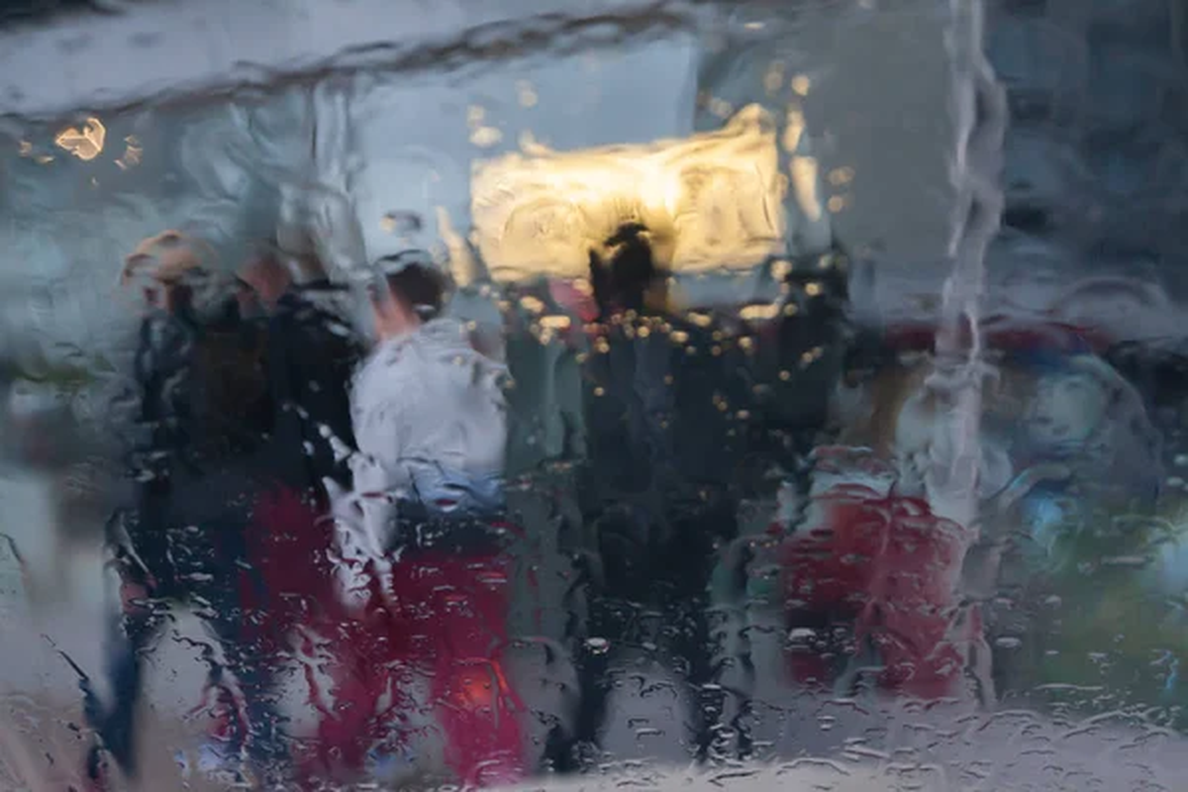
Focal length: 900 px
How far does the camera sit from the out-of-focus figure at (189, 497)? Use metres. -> 2.894 metres
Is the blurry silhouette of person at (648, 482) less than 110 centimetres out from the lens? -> no
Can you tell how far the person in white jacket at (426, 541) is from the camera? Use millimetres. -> 2865 millimetres
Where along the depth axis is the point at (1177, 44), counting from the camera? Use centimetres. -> 246.1 centimetres
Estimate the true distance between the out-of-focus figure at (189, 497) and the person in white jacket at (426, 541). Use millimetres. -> 786 millimetres
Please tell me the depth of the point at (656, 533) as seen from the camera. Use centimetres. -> 282.1 centimetres
